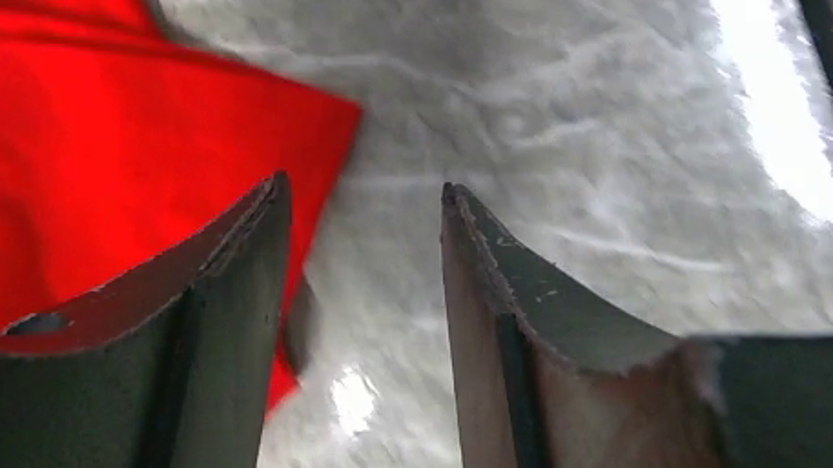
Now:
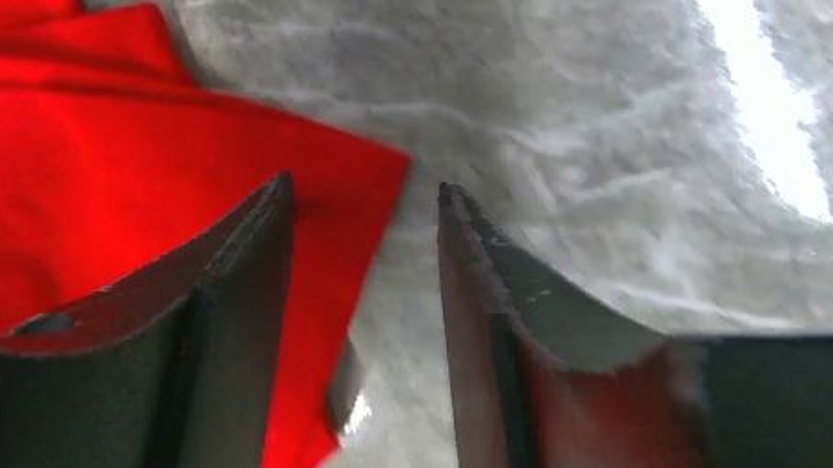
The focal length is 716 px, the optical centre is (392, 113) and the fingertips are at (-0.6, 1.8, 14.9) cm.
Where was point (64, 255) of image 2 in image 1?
[42, 199]
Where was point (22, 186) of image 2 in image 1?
[4, 133]
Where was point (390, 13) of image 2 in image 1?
out of view
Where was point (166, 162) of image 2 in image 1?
[136, 111]
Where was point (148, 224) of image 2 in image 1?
[119, 170]
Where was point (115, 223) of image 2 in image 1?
[91, 169]
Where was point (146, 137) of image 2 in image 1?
[118, 87]
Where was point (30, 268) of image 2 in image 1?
[11, 211]
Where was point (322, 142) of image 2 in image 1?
[282, 95]
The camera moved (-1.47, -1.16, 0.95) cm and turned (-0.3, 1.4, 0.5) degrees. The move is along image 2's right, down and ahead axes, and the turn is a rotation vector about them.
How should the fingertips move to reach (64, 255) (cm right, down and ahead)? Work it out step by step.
Same point in image 1: (42, 199)
Lens distortion: small
Without the rotation = (42, 199) rotated by (0.3, -1.4, -0.5) degrees = (21, 199)
Shift in y = 199 - 255 = -56 px
Pixels from centre = 199 - 113 = 86 px
Depth = (focal length · move down - pixels from centre · move ahead) / shift = (716 · (-1.16) - 86 · 0.95) / (-56) = (-830.56 - 81.7) / (-56) = -912.26 / (-56) = 16.3 cm
Right of the camera = (x - centre x) · depth / focal length = (64 - 392) · 16.3 / 716 = -7.5 cm
Down from the camera = (y - centre y) · depth / focal length = (255 - 113) · 16.3 / 716 = 3.2 cm
Offset = (right, down, depth) - fingertips = (-7.5, 3.2, 16.3) - (-0.6, 1.8, 14.9) = (-6.9, 1.4, 1.4) cm
Between the fingers? no
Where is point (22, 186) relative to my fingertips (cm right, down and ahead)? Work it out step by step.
Same point in image 1: (4, 133)
Lens distortion: small
Without the rotation = (4, 133) rotated by (0.3, -1.4, -0.5) degrees = (-19, 133)
Shift in y = 133 - 186 = -53 px
Pixels from centre = 133 - 113 = 20 px
Depth = (focal length · move down - pixels from centre · move ahead) / shift = (716 · (-1.16) - 20 · 0.95) / (-53) = (-830.56 - 19) / (-53) = -849.56 / (-53) = 16.0 cm
Right of the camera = (x - centre x) · depth / focal length = (22 - 392) · 16.0 / 716 = -8.3 cm
Down from the camera = (y - centre y) · depth / focal length = (186 - 113) · 16.0 / 716 = 1.6 cm
Offset = (right, down, depth) - fingertips = (-8.3, 1.6, 16.0) - (-0.6, 1.8, 14.9) = (-7.7, -0.2, 1.1) cm
Between the fingers? no
